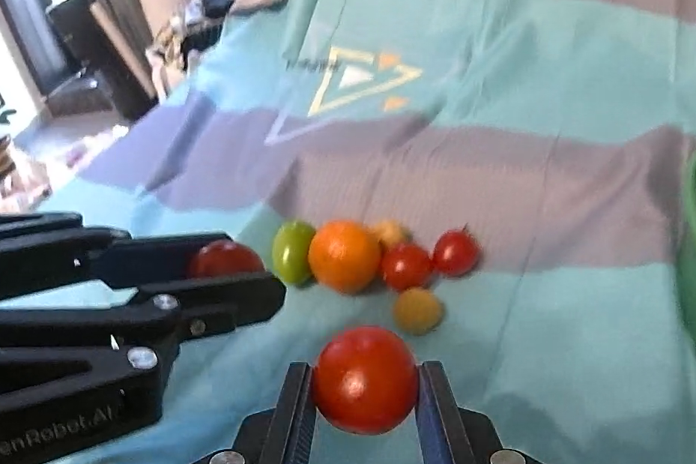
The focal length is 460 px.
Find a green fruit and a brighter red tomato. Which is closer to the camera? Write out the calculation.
Green fruit: at (291, 244), depth ~ 29.7 cm
Brighter red tomato: at (365, 376), depth ~ 10.8 cm
Depths: 10.8 < 29.7
Answer: brighter red tomato
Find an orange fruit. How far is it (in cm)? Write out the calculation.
Pixel: (345, 254)
Opposite edges: (312, 239), (376, 271)
Apparent span = sqrt((376 - 312)**2 + (271 - 239)**2) = 72 px
Actual span ~ 4.4 cm
Depth = focal length * actual span / apparent span = 460 * 4.4 / 72 = 28.1 cm
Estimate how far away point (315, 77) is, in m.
0.53
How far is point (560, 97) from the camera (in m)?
0.41
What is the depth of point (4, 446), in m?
0.06
